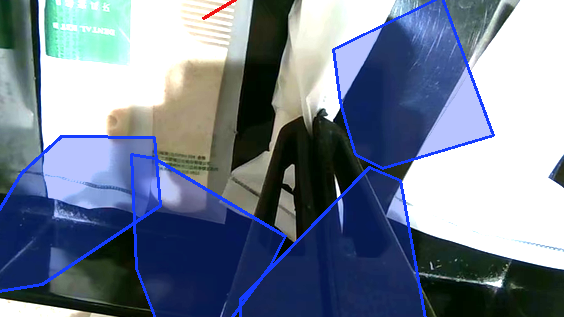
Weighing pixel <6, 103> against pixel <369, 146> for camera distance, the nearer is pixel <6, 103>.
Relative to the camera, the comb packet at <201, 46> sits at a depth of 134 millimetres.
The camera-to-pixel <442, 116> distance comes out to 148 millimetres.
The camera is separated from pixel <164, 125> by 143 millimetres.
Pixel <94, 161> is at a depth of 148 millimetres.
